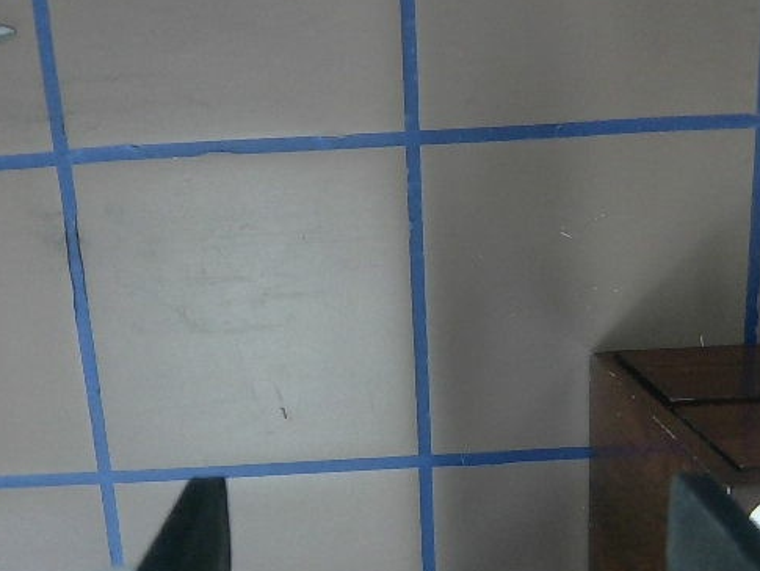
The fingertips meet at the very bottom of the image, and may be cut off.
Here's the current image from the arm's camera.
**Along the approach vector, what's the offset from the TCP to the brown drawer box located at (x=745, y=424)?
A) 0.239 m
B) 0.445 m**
A

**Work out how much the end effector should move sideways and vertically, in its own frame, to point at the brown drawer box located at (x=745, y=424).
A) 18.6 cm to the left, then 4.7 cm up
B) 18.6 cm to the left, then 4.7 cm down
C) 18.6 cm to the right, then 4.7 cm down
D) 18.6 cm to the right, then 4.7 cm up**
C

